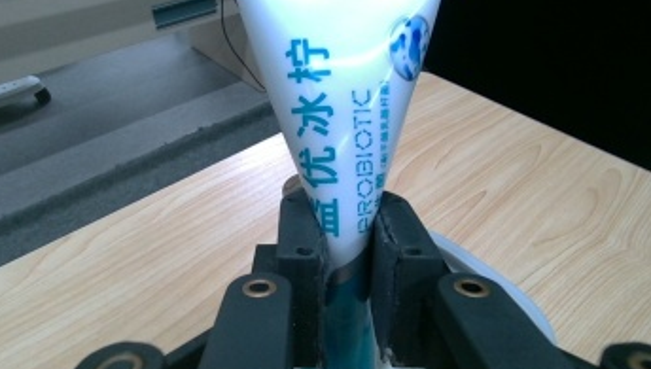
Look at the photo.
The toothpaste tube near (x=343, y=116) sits 7.9 cm from the camera.
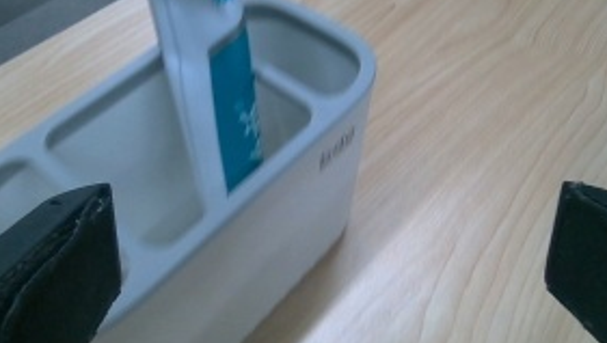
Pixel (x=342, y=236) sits 25.7 cm from the camera.
